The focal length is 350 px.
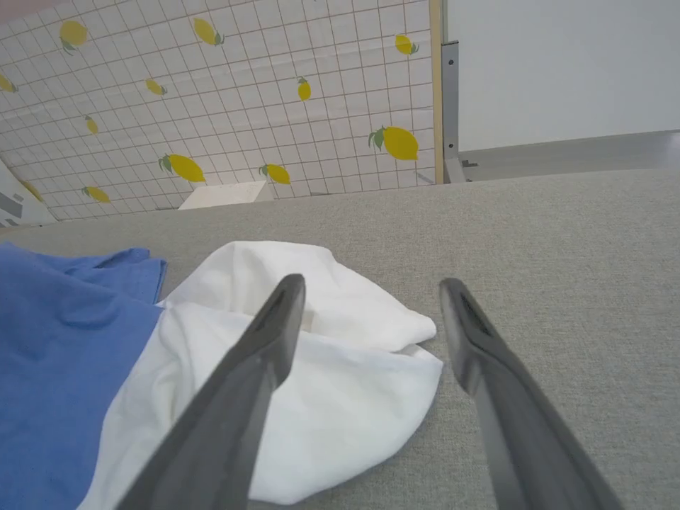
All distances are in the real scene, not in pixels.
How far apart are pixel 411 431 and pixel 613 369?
0.12 meters

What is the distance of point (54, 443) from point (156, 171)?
3.168 feet

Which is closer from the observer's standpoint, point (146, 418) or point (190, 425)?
point (190, 425)

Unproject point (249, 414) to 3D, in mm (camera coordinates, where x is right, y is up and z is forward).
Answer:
(-17, -30, 66)

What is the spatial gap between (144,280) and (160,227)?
0.12 m

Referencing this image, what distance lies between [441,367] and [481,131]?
0.97m

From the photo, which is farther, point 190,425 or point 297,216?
point 297,216

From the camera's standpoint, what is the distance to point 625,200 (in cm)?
30.2

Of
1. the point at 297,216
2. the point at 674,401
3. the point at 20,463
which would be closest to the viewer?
the point at 674,401

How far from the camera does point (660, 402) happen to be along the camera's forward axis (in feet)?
0.55

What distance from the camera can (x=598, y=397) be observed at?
0.17 metres

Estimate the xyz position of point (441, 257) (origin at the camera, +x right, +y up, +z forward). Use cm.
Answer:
(8.3, -0.2, 28.1)

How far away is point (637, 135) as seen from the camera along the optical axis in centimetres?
92.0

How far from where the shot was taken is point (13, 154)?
1.06m

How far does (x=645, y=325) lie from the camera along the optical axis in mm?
201

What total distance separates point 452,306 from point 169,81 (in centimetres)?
97.0

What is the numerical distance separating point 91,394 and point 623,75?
3.941 ft

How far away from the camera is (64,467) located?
197mm

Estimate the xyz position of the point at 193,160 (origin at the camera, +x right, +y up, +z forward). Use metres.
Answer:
(-0.404, 0.262, 0.985)

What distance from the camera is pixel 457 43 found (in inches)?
33.16

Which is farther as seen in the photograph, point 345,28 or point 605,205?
point 345,28

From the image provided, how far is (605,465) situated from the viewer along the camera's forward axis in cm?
15.3

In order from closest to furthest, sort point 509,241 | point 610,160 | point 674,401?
point 674,401 < point 509,241 < point 610,160
